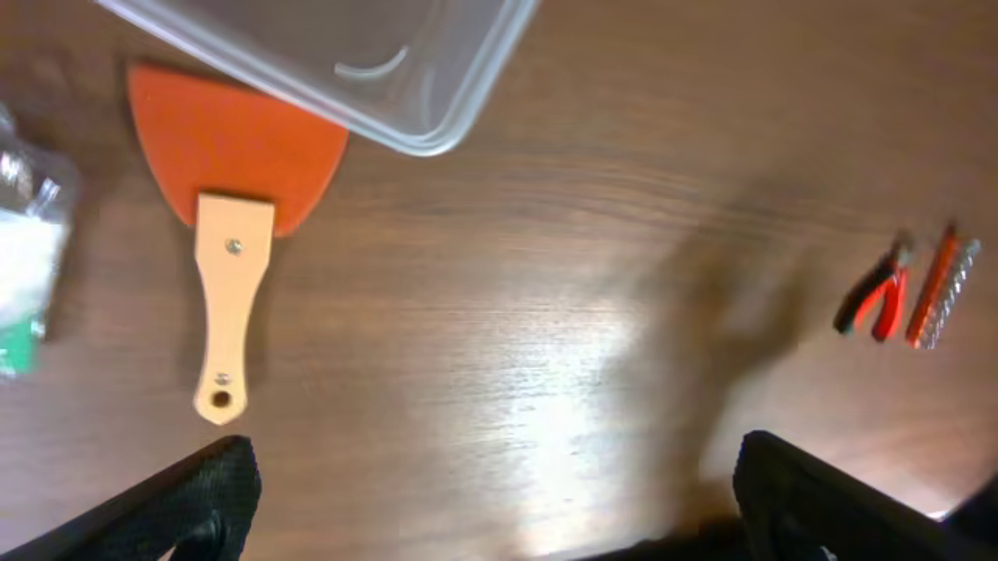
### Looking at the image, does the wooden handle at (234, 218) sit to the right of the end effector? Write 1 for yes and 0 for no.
0

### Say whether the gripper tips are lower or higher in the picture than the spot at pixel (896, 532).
higher

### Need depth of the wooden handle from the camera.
24.7 centimeters

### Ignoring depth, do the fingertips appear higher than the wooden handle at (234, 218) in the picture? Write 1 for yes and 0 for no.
0

